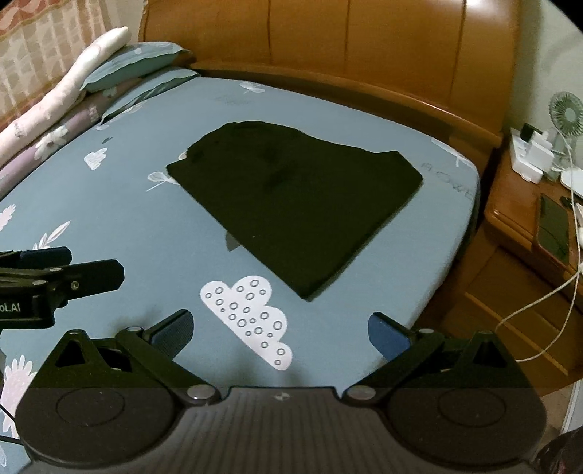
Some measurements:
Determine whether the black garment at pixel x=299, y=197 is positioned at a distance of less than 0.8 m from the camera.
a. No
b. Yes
b
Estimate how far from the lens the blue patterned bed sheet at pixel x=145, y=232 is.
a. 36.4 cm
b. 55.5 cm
a
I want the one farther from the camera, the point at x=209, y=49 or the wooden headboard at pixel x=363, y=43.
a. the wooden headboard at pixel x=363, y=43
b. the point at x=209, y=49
b
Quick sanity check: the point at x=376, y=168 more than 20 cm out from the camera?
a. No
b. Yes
b
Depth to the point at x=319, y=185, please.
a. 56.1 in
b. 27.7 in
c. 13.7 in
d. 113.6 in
c
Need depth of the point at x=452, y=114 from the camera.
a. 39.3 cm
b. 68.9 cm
a
